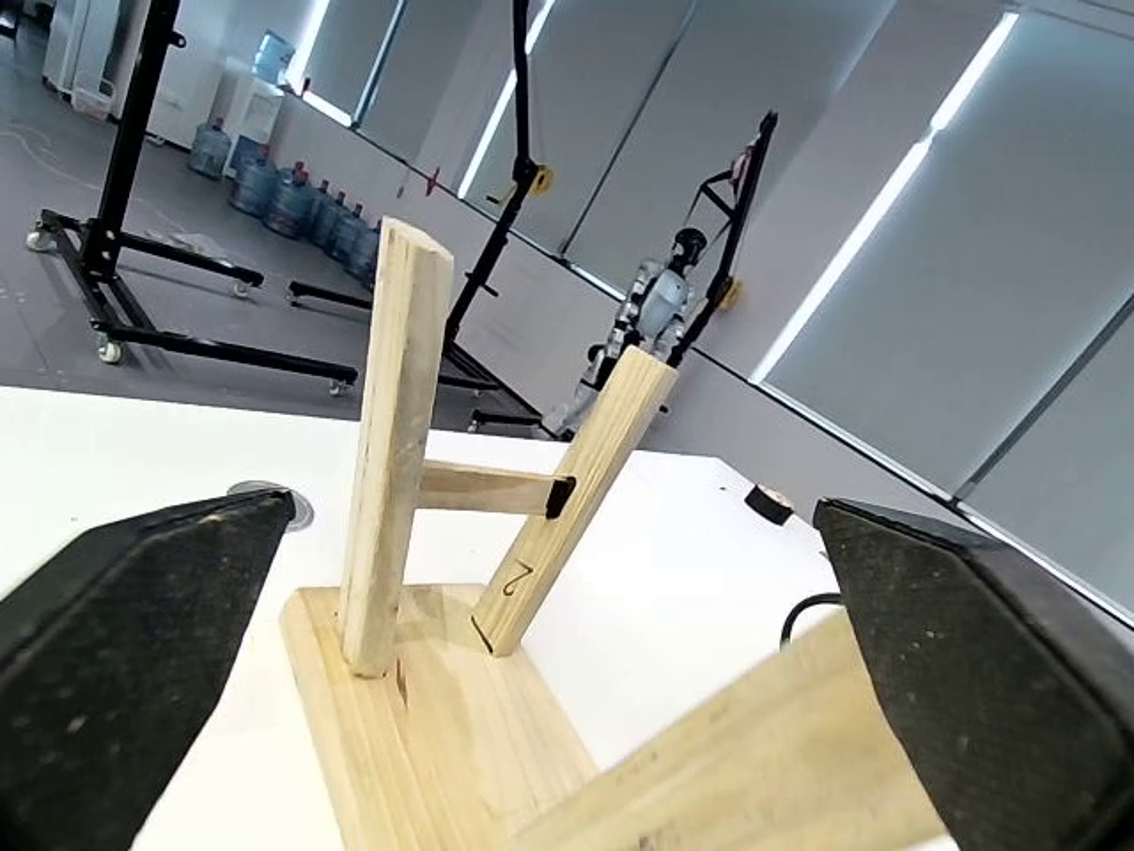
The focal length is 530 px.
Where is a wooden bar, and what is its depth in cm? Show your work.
Position in the image: (635, 390)
Edge pixels: (487, 643), (654, 359)
Apparent size = sqrt((654 - 487)^2 + (643 - 359)^2) = 329 px
Physical size ≈ 21.1 cm
Depth = focal length * physical size / apparent size = 530 * 21.1 / 329 = 34.0 cm
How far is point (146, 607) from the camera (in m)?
0.06
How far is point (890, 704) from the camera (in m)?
0.08
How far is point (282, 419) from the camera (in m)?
0.50
